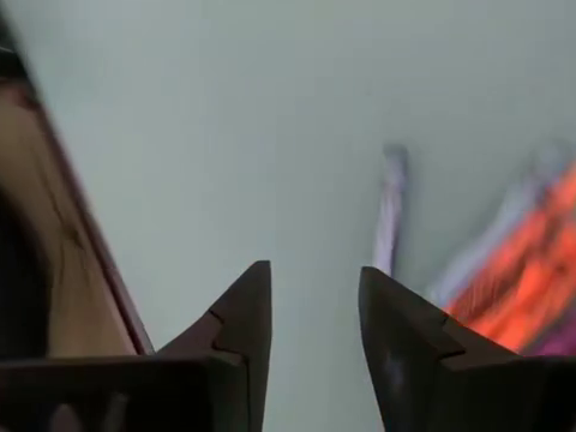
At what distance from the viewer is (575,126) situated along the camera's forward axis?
0.422ft

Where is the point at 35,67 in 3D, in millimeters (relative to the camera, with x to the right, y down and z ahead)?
(-163, -96, 247)

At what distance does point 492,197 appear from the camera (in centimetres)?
14.0

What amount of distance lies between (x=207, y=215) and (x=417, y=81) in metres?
0.111

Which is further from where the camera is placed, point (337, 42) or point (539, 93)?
point (337, 42)

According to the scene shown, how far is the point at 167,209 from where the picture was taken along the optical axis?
20.2 centimetres

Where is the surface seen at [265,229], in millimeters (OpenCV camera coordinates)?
(-10, 6, 178)

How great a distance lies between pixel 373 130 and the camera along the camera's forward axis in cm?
15.6

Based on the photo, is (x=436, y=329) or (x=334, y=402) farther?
(x=334, y=402)

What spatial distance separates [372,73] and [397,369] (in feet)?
0.383

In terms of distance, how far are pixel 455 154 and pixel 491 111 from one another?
0.019 metres

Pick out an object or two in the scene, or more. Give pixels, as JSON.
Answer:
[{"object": "crayons", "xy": [527, 259]}]

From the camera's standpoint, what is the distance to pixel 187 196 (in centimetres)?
19.6

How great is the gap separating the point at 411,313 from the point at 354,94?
0.351ft

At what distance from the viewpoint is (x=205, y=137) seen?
191 mm

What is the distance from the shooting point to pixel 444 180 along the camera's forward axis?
5.76 inches

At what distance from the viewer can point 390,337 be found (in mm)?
81

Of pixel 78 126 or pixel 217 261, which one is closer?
pixel 217 261
